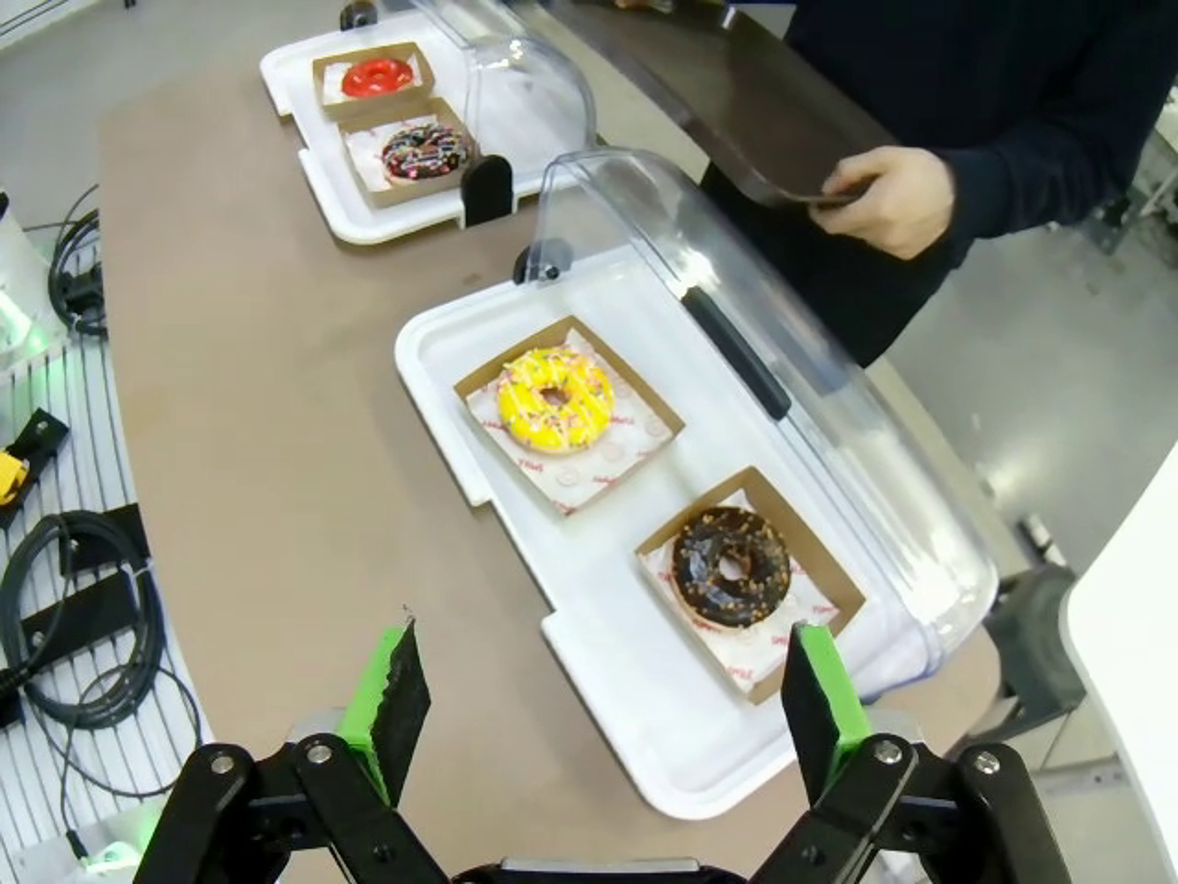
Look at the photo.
* **the dark chocolate donut at (726, 533) width:** 92 mm.
* **the yellow donut at (554, 391) width:** 92 mm.
* **3D dist the donut box at (746, 658) to the yellow donut at (554, 391):** 261 mm.
